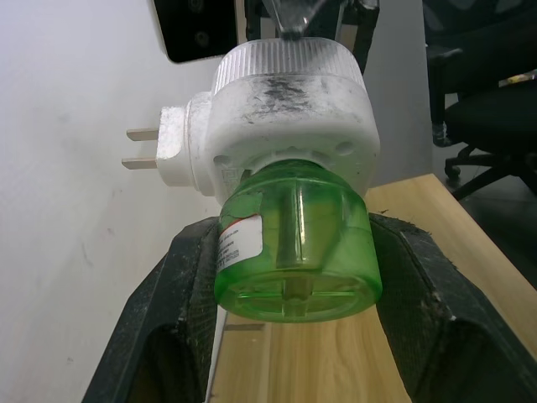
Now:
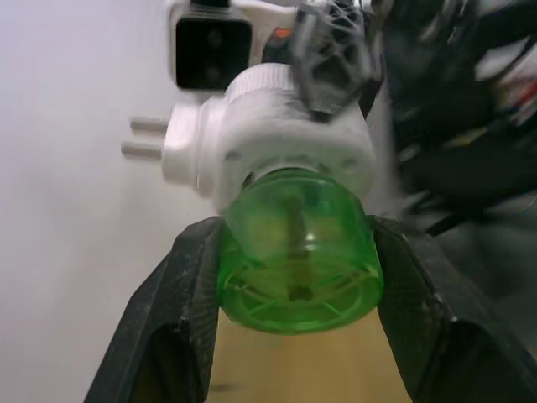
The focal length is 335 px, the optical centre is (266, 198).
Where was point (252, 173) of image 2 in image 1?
moved
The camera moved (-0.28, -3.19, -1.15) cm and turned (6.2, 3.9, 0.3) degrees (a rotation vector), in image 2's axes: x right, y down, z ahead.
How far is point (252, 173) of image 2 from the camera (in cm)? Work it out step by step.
In image 1: it moved, so can't triangulate
Depth by eye ~ 10.3 cm
